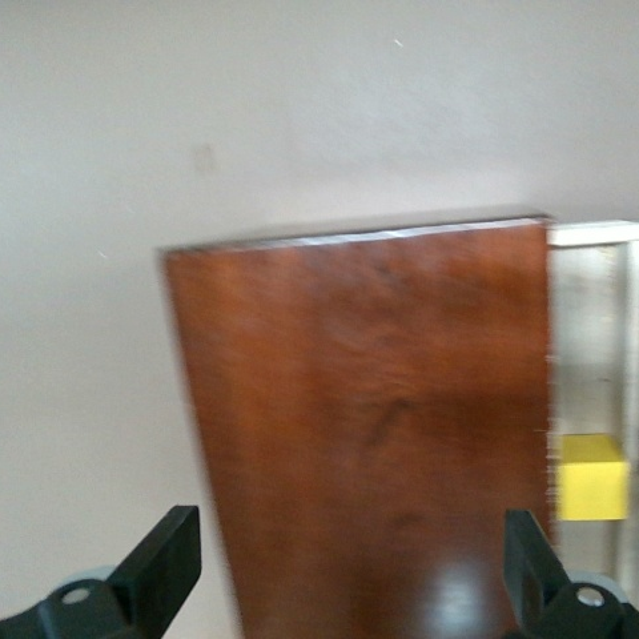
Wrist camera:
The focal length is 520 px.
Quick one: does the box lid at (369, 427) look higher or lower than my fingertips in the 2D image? higher
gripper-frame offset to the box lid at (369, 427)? left: 0.2 cm, down: 2.5 cm and forward: 19.0 cm
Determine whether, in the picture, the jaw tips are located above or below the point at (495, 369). below
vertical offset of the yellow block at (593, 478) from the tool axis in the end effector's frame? down: 7.0 cm
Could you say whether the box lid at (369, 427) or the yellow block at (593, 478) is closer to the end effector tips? box lid
